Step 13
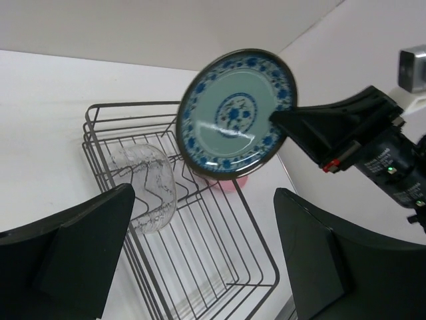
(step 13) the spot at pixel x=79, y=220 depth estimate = 0.09m
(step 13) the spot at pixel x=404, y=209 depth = 0.79m
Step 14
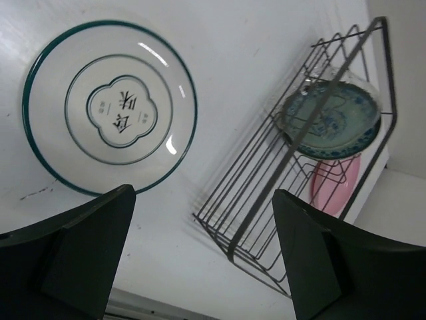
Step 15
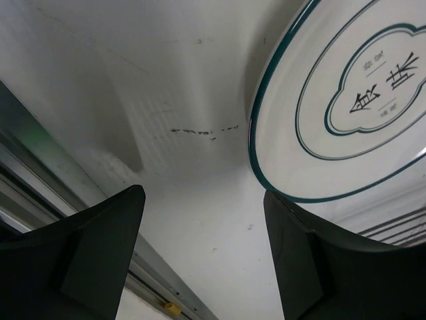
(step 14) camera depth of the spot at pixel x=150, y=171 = 0.32m
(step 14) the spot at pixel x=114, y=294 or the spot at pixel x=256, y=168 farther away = the spot at pixel x=256, y=168
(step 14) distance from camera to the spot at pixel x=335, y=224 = 0.09m
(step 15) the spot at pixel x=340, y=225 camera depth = 0.29m
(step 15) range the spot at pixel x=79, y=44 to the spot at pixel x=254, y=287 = 0.35m
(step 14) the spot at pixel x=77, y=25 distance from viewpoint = 0.24m
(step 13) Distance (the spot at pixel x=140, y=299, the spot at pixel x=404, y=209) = 0.80m
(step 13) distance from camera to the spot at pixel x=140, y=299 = 0.43m
